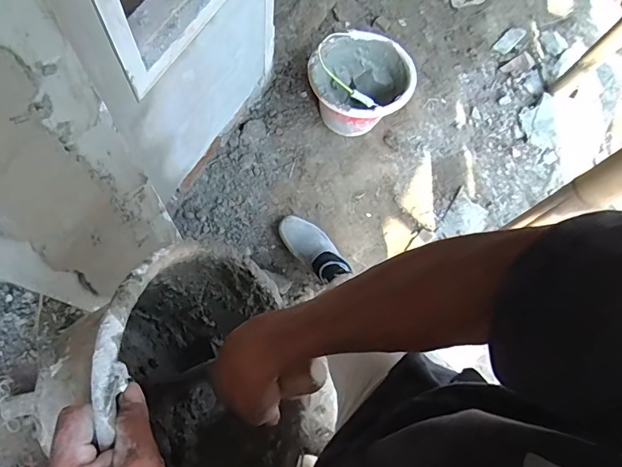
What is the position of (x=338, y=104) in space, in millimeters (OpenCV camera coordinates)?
(70, -346, 1202)

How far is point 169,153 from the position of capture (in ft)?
3.317

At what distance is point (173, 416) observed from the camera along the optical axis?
1.723 ft

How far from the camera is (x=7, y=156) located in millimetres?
436

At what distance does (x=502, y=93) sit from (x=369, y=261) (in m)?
0.727

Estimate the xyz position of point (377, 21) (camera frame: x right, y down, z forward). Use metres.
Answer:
(0.226, -0.733, 1.563)

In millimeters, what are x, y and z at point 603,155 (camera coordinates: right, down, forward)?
(953, -256, 1544)

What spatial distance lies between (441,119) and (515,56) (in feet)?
1.178

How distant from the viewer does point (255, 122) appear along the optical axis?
1.341m

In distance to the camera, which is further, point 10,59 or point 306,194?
point 306,194

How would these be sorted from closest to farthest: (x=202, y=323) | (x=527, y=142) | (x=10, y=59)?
(x=10, y=59) < (x=202, y=323) < (x=527, y=142)

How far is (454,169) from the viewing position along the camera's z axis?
1.395m

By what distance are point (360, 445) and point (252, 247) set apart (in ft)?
2.846

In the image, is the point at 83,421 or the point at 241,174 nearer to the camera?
the point at 83,421

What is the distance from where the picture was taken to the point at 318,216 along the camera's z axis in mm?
1299

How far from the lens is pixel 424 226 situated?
4.374 feet

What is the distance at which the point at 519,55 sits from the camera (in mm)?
1542

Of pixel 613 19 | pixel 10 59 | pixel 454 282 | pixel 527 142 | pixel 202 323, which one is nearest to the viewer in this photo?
pixel 454 282

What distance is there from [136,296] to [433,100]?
130.7cm

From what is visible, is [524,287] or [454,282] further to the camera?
[454,282]

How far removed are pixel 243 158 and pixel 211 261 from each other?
860 millimetres

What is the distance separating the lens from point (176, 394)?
0.545 metres

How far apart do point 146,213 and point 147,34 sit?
32.3 centimetres
